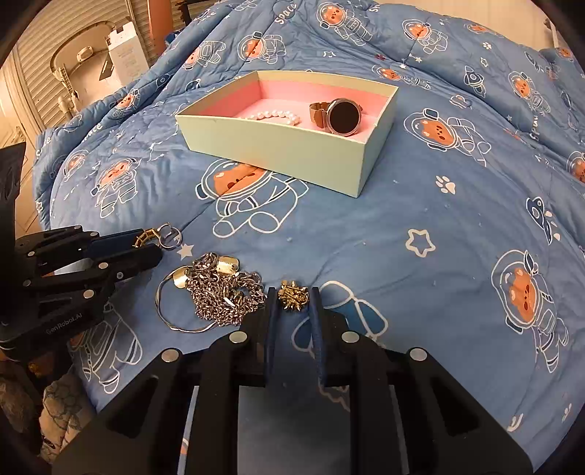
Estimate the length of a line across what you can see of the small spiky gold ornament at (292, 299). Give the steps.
Physical size ≈ 1.5 cm
Edges: (291, 310), (295, 282)
Apparent size = √((295 - 291)² + (310 - 282)²) = 28 px
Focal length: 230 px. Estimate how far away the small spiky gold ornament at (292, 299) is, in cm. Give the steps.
Depth = focal length · physical size / apparent size = 230 · 1.5 / 28 = 12.3 cm
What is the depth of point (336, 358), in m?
0.07
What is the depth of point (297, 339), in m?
0.10
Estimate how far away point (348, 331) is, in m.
0.08
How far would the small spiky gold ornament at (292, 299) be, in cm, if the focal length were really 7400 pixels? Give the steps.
Depth = focal length · physical size / apparent size = 7400 · 1.5 / 28 = 396.4 cm
